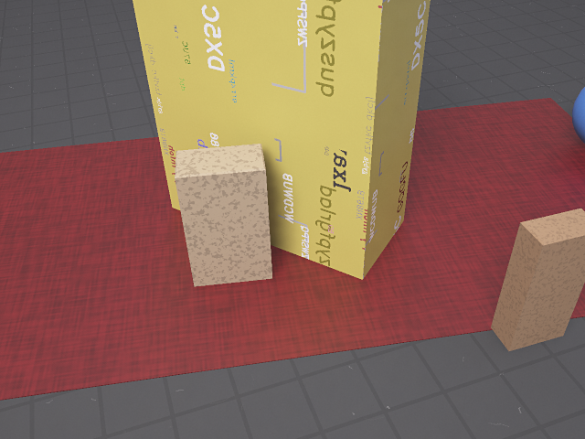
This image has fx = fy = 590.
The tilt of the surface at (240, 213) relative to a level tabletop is 90°.
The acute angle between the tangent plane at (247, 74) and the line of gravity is 0°.
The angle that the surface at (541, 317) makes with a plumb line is 0°.
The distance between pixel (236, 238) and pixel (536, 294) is 14.9 centimetres.
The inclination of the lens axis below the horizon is 39°.
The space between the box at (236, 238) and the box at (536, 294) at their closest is 11.9 centimetres.
